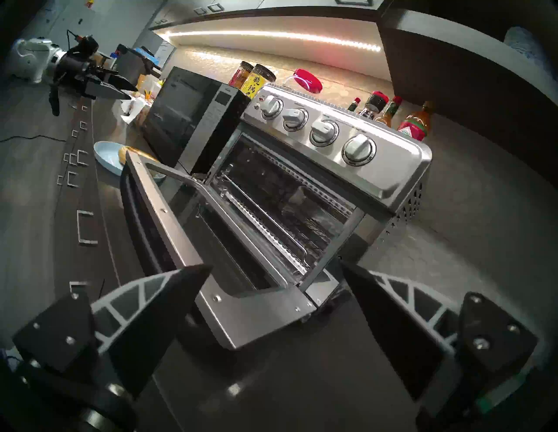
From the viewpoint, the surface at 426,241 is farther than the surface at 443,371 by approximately 50.6 cm.
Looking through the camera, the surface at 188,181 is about 47.3 cm away.
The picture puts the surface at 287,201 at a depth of 38.3 cm.
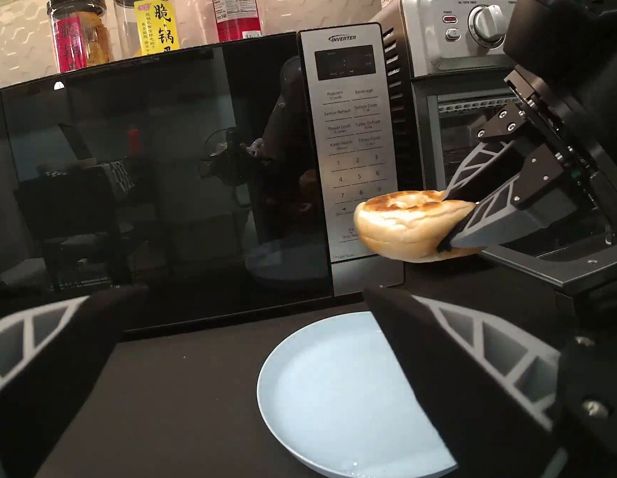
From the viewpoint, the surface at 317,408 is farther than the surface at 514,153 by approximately 4.6 cm.
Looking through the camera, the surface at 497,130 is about 22.8 cm away.
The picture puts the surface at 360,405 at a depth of 26.5 cm.
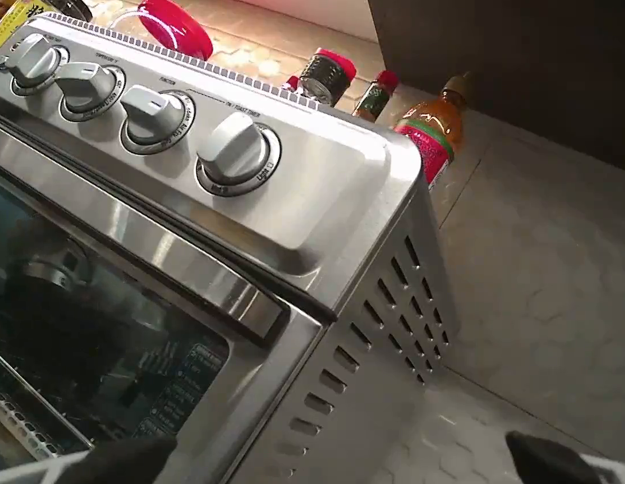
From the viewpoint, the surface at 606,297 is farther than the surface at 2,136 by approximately 25.3 cm.
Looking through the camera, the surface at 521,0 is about 52.4 cm away.
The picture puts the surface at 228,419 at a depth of 26.0 cm.
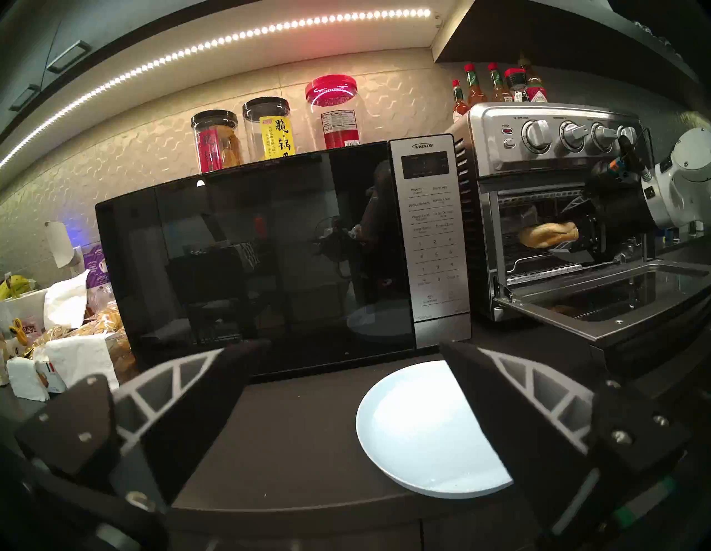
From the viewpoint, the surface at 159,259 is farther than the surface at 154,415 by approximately 28.4 cm.
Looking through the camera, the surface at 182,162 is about 68.8 cm away.
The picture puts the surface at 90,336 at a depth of 34.3 cm.
